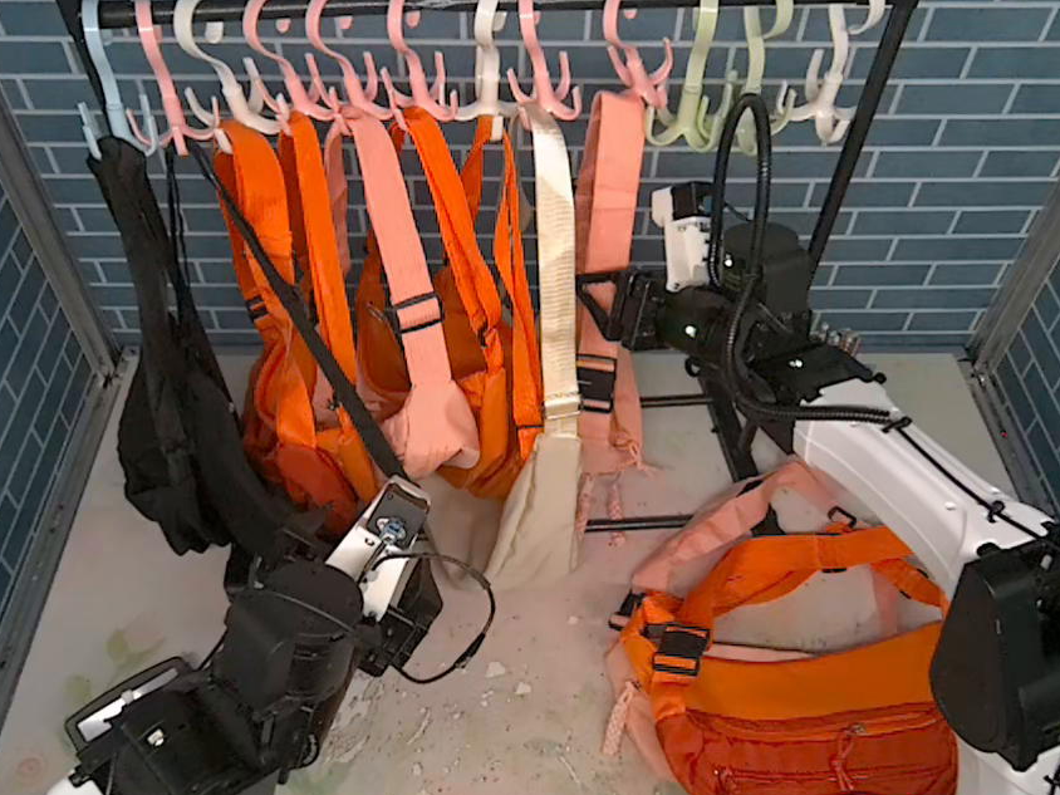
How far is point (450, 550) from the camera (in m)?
0.990
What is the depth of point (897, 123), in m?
1.004
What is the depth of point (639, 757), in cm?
88.2
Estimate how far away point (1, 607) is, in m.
1.037
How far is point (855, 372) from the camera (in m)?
0.683
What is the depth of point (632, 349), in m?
0.803
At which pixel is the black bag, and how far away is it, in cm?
(186, 470), 83.8 cm
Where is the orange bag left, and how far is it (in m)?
(305, 425), 0.882 m
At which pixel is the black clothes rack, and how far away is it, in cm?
(93, 10), 64.4 cm
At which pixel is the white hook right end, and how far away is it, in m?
(823, 104), 0.769 m
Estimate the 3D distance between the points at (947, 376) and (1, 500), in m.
1.180
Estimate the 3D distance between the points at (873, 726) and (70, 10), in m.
0.869
